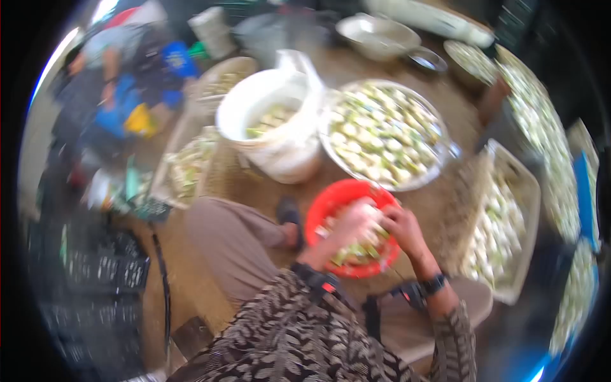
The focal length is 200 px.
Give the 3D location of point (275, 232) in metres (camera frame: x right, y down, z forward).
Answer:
(-0.124, 0.109, 0.597)

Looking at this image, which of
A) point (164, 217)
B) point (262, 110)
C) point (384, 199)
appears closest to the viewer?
point (384, 199)

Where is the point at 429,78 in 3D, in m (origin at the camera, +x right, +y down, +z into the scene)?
(0.884, -0.927, 1.110)

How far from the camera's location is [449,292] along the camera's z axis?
27.8cm

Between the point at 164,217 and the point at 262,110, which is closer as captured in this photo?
the point at 262,110

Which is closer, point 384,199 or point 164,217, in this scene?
point 384,199

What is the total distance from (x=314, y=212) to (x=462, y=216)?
58.1 centimetres

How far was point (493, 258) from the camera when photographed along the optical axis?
453 millimetres

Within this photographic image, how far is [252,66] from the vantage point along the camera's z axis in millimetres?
1043

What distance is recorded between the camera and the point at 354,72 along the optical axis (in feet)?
3.75

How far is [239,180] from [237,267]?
545mm

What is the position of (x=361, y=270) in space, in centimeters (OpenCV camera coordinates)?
(12.7, 20.2, 50.6)

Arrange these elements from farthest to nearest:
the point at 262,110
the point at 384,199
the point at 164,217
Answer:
the point at 164,217 > the point at 262,110 > the point at 384,199

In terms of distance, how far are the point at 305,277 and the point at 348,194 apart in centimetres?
31.5

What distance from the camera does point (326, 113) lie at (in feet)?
2.40

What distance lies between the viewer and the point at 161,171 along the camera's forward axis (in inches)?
28.27

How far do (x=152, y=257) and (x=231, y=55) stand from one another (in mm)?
1469

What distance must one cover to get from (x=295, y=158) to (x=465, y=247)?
630 mm

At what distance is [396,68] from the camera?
1171 millimetres

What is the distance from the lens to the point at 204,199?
38.4 centimetres

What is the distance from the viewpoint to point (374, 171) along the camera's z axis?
2.170ft

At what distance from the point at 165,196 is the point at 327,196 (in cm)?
74.2
